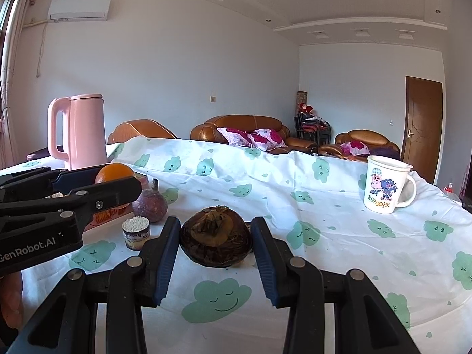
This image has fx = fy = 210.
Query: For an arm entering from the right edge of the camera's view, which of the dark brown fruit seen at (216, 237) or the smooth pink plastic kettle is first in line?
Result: the dark brown fruit
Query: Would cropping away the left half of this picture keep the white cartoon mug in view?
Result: yes
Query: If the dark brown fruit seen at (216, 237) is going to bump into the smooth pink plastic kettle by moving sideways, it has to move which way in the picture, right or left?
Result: left
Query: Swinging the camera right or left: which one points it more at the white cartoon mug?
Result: right
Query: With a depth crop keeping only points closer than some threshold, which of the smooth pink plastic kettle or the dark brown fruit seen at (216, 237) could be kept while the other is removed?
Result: the dark brown fruit
